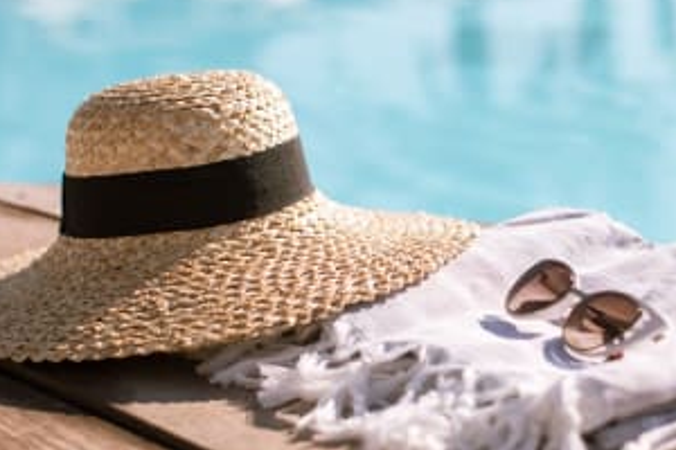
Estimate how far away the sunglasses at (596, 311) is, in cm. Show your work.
Edges: (521, 274), (657, 340)
Actual size ≈ 9.9 cm
Size in pixels = sqrt((657 - 521)^2 + (340 - 274)^2) = 151 px
Focal length ≈ 2460 px
Distance = focal length * actual size / size in pixels = 2460 * 9.9 / 151 = 161.3 cm
